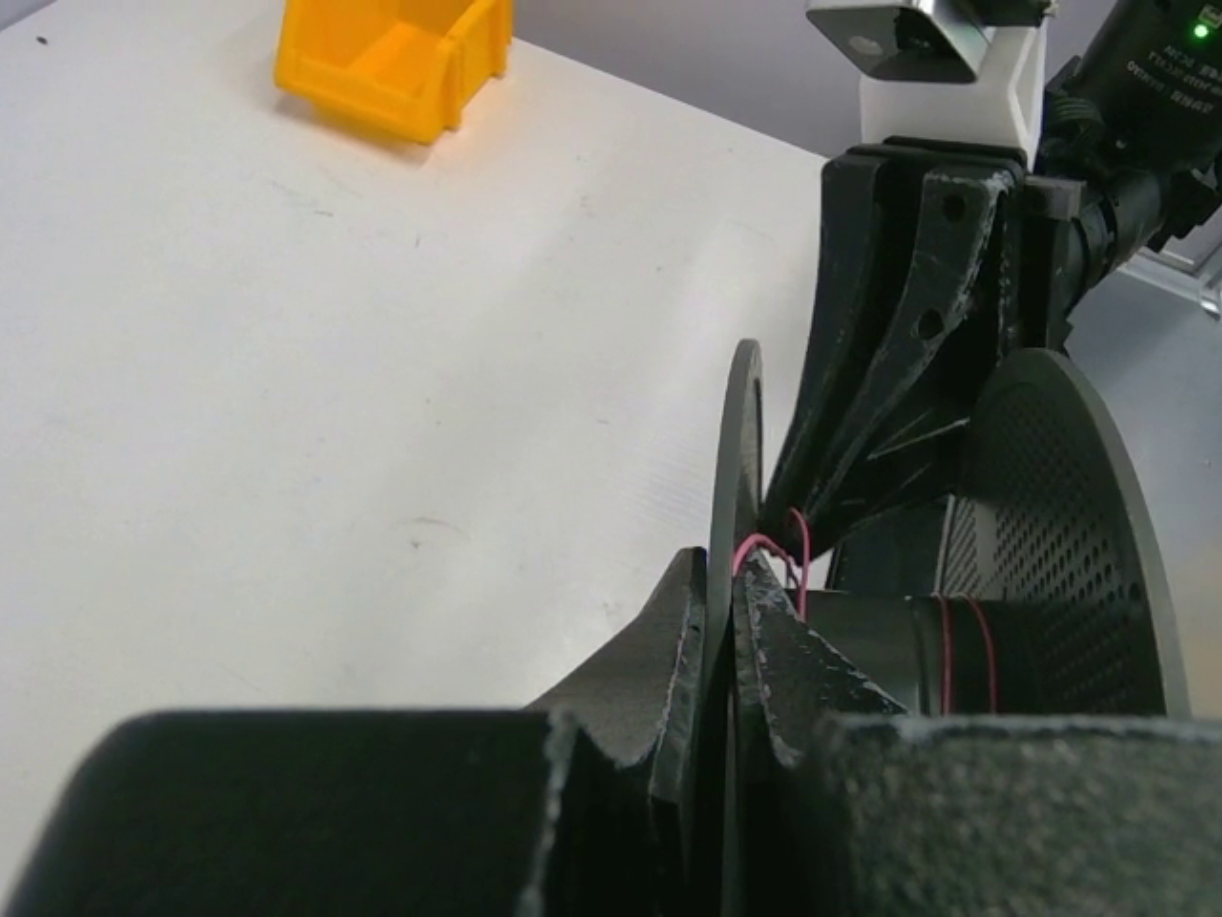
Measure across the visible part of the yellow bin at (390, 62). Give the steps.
True span: about 17.8 cm
Edge pixels: (275, 71), (503, 71)
Apparent span = 503 - 275 = 228 px
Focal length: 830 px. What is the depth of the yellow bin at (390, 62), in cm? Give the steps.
Distance from the camera = focal length * true span / apparent span = 830 * 17.8 / 228 = 64.8 cm
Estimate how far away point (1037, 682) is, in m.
0.149
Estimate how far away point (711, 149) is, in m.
0.736
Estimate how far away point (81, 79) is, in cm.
59.3
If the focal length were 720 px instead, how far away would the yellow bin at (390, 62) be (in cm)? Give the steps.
Distance from the camera = focal length * true span / apparent span = 720 * 17.8 / 228 = 56.2 cm
